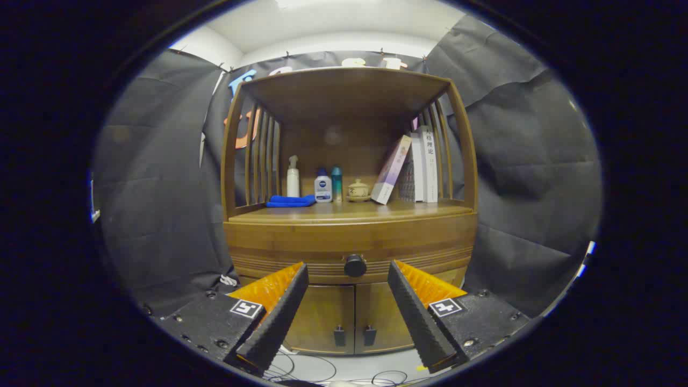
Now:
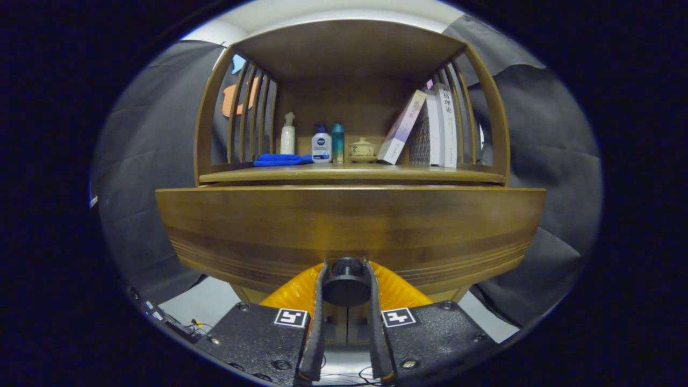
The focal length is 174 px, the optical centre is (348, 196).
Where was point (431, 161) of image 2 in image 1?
[416, 198]
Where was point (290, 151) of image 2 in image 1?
[296, 192]
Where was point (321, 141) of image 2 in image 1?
[323, 183]
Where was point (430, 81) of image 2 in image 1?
[415, 120]
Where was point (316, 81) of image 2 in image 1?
[315, 123]
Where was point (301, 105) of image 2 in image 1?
[301, 145]
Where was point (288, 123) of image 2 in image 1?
[292, 166]
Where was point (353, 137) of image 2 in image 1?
[349, 178]
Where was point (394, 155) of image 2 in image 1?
[385, 196]
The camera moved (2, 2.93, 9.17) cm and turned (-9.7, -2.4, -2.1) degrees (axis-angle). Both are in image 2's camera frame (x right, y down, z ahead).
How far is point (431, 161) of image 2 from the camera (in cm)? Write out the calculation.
In image 1: (416, 198)
Lens distortion: too large to triangulate
Depth by eye ≈ 37.4 cm
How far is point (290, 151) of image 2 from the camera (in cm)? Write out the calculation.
In image 1: (296, 192)
Lens distortion: too large to triangulate
Depth by eye ≈ 48.4 cm
